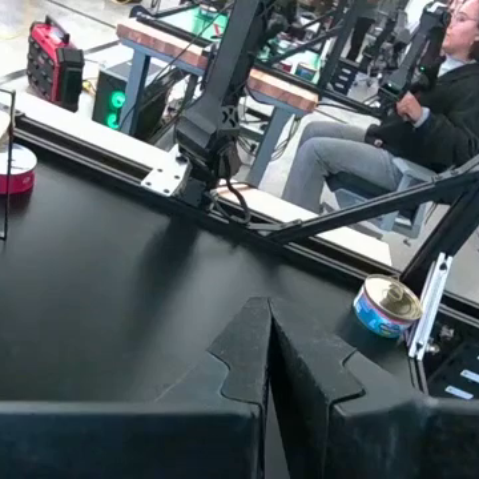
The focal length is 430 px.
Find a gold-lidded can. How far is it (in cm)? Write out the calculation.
Location: (386, 304)
Edges: (363, 283), (407, 327)
Size in pixels = sqrt((407 - 363)**2 + (327 - 283)**2) = 62 px
Real size ~ 8.3 cm
Distance from the camera = focal length * real size / size in pixels = 430 * 8.3 / 62 = 57.6 cm
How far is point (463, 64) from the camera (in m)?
1.81
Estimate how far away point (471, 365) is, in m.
0.69
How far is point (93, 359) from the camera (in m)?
0.42
